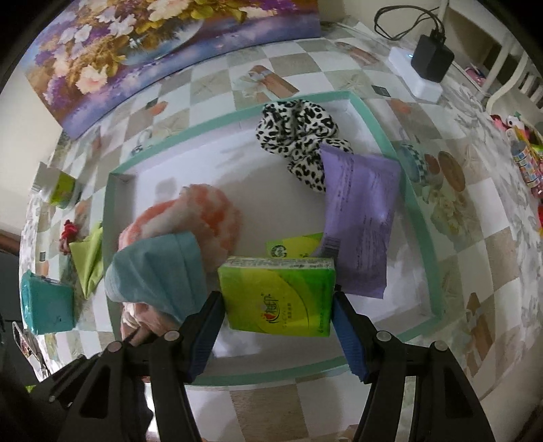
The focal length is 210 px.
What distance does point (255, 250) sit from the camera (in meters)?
0.174

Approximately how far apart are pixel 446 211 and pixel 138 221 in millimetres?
279

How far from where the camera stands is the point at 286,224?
0.176 m

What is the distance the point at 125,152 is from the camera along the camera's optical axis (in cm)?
22.8

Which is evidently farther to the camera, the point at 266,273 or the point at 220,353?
the point at 220,353

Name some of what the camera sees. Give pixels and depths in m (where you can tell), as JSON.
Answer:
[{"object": "green tissue pack", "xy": [278, 296], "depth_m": 0.107}, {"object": "purple pack", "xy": [360, 218], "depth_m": 0.127}, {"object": "leopard-print scrunchie", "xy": [299, 136], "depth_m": 0.154}, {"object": "floral painting", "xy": [143, 41]}, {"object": "charger", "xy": [431, 58]}]

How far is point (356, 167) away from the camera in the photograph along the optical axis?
0.398 feet

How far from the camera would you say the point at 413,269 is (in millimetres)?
155

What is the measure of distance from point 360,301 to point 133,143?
0.343 m

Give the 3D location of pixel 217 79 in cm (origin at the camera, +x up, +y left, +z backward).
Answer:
(23.3, 8.4, -23.1)

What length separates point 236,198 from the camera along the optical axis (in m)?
0.186

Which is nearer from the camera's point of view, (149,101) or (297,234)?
(297,234)

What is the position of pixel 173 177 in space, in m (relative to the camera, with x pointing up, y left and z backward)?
(0.067, 0.110, -0.200)

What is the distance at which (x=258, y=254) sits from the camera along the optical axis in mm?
173

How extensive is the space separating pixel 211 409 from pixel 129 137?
0.370 m

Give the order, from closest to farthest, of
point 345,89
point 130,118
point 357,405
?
point 357,405 → point 345,89 → point 130,118

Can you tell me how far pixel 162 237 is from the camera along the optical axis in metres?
0.115

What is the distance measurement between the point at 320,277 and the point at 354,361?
0.146 feet
